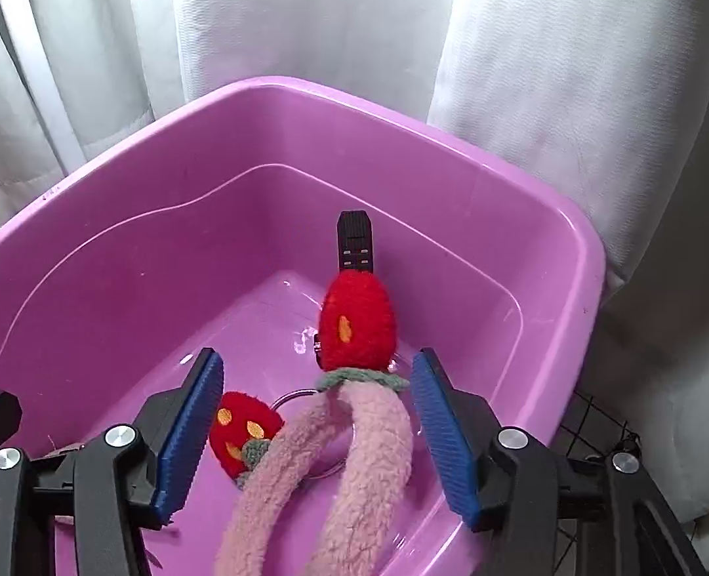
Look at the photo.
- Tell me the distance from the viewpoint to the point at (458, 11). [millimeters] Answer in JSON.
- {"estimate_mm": 167}
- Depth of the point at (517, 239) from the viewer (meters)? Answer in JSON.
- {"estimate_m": 0.199}
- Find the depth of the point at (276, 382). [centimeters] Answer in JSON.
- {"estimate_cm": 31.0}
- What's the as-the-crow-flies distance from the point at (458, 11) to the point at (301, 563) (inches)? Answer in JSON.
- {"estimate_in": 13.8}
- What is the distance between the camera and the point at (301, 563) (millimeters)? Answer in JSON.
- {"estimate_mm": 231}
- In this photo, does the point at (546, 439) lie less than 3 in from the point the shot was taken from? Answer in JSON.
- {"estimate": false}
